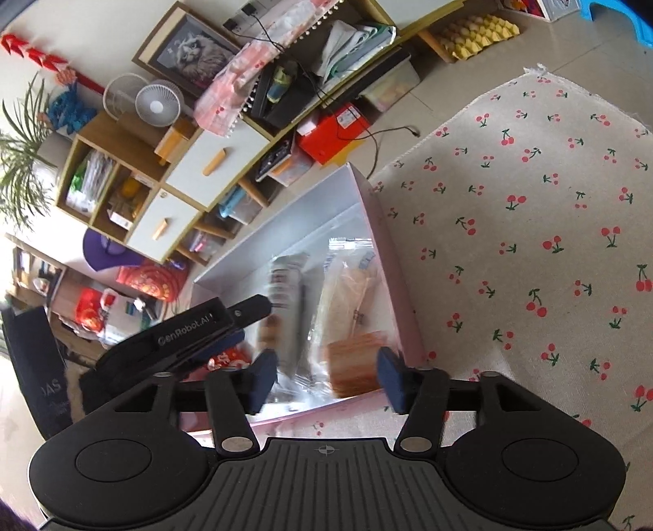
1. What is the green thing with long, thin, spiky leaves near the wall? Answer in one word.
Plant
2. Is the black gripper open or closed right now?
The gripper is open, with a wide gap between its two fingers.
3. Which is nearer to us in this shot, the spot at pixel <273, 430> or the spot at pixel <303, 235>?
spot at pixel <273, 430>
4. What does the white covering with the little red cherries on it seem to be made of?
It seems to be made of fabric.
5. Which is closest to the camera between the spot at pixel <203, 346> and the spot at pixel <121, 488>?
spot at pixel <121, 488>
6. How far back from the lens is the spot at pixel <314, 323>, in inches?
9.3
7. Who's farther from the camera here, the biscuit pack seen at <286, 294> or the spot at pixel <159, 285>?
spot at pixel <159, 285>
